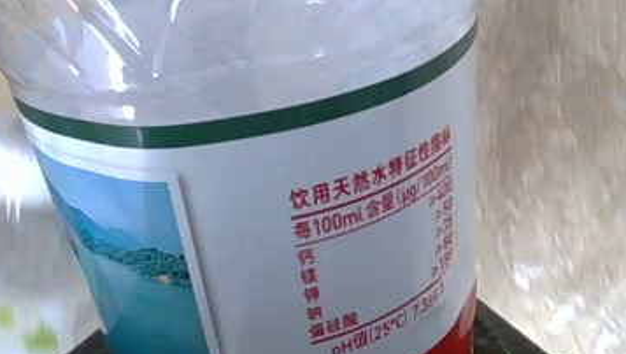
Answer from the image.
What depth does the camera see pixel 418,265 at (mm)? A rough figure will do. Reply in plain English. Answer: 89 millimetres or so.
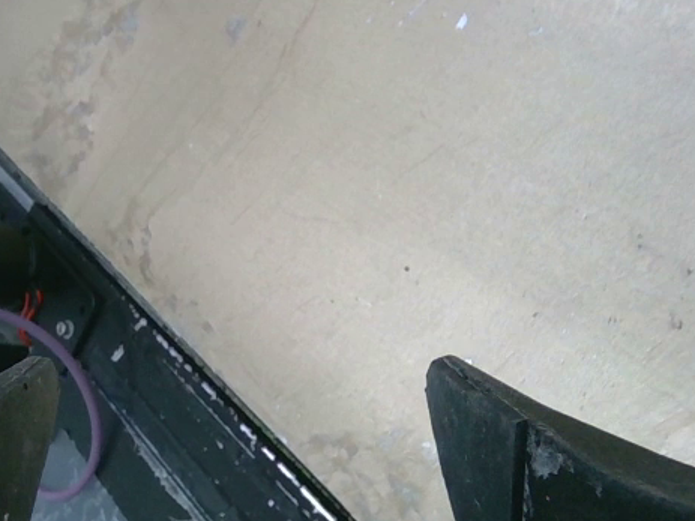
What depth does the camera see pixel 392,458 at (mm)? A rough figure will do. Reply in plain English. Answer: 318 millimetres or so.
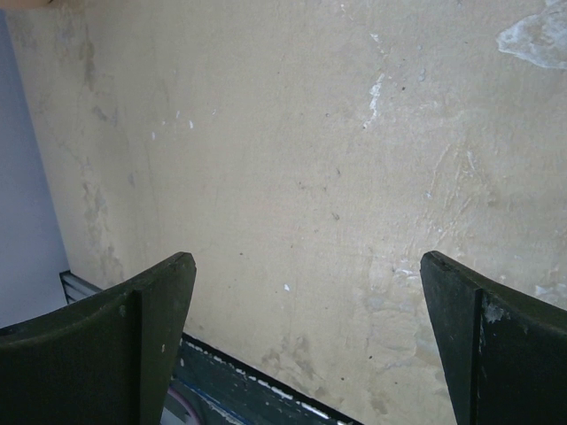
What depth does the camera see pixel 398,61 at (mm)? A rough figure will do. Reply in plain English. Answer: 197 millimetres or so.
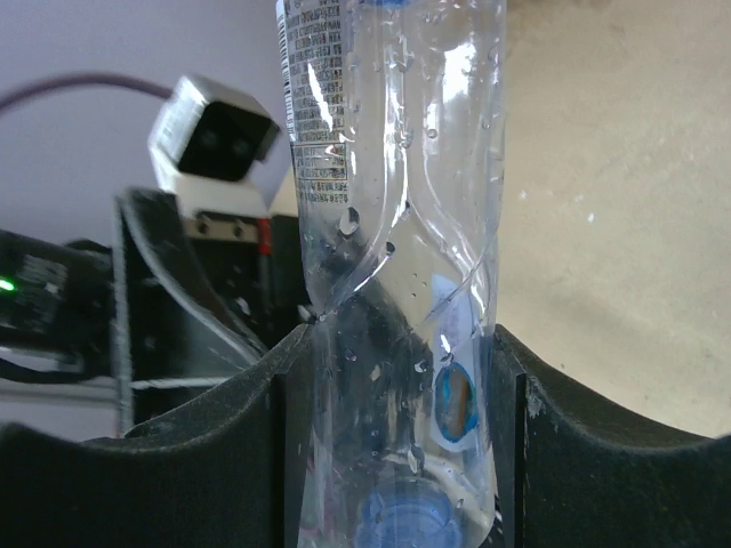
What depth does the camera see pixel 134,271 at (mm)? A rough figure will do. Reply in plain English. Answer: 196 millimetres or so.
